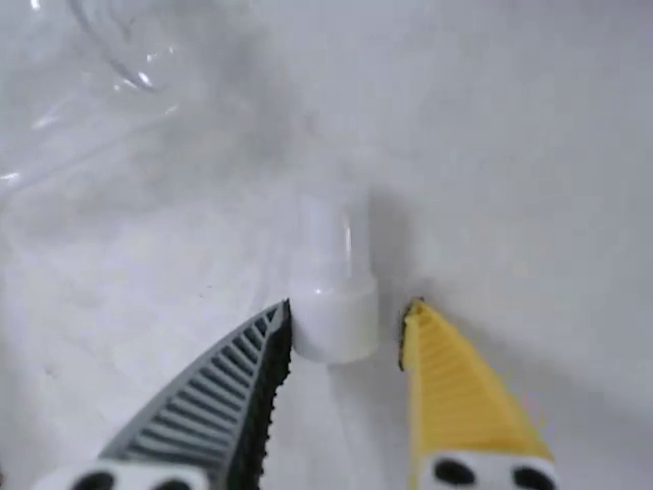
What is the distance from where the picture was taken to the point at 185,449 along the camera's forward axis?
3.17 inches

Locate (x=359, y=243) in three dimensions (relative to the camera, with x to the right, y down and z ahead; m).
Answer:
(0.009, -0.001, 0.121)

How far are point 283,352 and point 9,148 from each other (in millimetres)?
112

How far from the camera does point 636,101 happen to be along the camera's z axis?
9.9 cm

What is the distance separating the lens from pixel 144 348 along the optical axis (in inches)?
6.07

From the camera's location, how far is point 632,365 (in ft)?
0.375

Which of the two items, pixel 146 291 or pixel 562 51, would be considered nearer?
pixel 562 51

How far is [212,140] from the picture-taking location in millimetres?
128

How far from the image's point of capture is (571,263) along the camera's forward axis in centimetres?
11.1

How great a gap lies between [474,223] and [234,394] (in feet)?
0.228

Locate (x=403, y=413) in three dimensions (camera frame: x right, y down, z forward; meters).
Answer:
(0.022, 0.048, 0.134)

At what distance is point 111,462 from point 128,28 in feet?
0.358

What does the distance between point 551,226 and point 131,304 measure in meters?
0.127

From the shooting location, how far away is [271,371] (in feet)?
0.349

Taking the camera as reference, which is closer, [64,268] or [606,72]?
[606,72]

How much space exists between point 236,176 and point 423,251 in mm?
55

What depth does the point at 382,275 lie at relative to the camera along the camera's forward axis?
0.409ft

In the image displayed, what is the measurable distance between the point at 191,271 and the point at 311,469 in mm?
74

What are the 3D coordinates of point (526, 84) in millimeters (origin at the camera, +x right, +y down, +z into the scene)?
(45, -37, 104)

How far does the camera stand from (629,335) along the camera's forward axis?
112 millimetres

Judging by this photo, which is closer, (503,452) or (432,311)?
(503,452)
